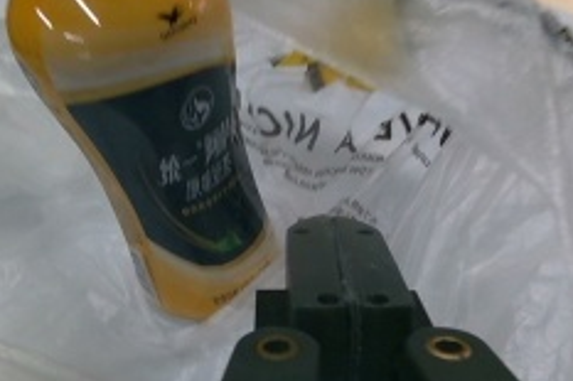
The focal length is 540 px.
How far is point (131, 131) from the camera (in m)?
0.150
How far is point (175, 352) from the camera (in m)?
0.206
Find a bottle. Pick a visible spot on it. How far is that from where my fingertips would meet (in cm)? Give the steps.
Where the fingertips would meet: at (324, 259), depth ≈ 11.2 cm
Bottle: at (148, 119), depth ≈ 14.8 cm
Ahead = object depth - fingertip depth = 14.8 - 11.2 = 3.6 cm
Right of the fingertips ≈ -4.6 cm
Down from the fingertips ≈ -3.7 cm
Straight-line distance = √(ahead² + right² + down²) = √(3.6² + (-4.6)² + (-3.7)²) = 6.9 cm
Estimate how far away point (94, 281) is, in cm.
23.3
